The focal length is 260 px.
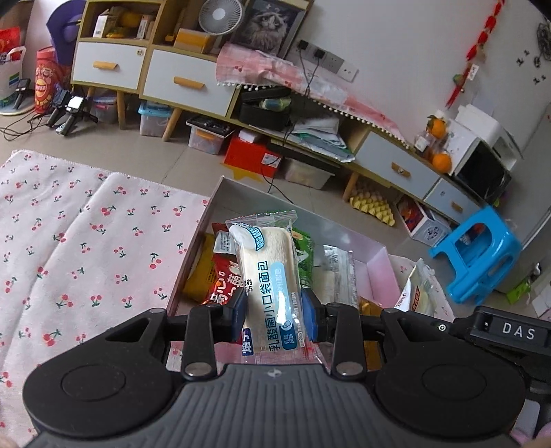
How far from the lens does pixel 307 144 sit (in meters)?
0.942

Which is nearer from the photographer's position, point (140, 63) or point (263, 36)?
point (140, 63)

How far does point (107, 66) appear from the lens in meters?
0.677

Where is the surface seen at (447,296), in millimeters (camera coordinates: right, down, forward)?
(862, 305, 1026)

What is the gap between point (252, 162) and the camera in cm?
101.8

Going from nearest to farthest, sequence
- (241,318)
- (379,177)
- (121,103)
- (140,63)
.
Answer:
(241,318) → (140,63) → (121,103) → (379,177)

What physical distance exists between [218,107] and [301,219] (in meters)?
0.748

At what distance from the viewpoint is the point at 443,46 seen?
0.809 meters

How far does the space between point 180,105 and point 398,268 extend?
908 millimetres

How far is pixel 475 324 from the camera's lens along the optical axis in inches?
3.85

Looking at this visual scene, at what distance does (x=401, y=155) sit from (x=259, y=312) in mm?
1082

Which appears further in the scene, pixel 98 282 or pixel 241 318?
pixel 98 282

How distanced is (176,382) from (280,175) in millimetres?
1098

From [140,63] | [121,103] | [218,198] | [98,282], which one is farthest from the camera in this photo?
[121,103]

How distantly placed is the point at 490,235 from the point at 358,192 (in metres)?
0.840

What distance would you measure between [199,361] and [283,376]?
24 mm

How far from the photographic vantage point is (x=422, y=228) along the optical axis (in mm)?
1223

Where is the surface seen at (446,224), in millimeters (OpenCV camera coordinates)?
(975, -56, 1210)

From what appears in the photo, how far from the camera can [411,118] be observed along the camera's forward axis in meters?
1.105

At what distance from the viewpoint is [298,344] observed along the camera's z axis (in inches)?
5.24

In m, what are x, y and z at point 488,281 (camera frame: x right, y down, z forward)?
(1.179, 0.255, 1.015)

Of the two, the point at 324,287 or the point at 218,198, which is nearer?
the point at 324,287

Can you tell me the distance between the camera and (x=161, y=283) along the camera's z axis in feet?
0.712
